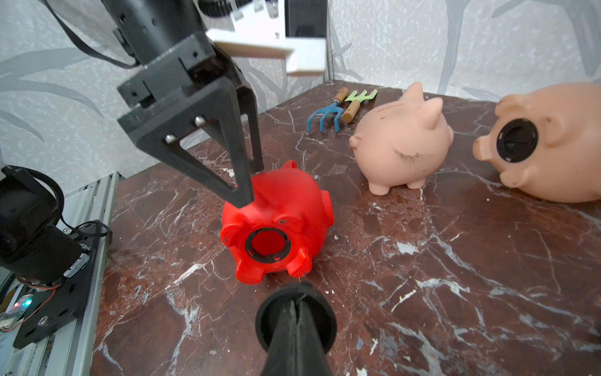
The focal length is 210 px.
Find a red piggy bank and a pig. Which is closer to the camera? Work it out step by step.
Red piggy bank: pixel (272, 232), depth ≈ 20.0 cm
Pig: pixel (401, 141), depth ≈ 24.5 cm
Compare the depths: 20.0 < 24.5
Closer: red piggy bank
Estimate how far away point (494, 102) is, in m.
0.40
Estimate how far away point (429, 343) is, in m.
0.17
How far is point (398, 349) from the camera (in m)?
0.17
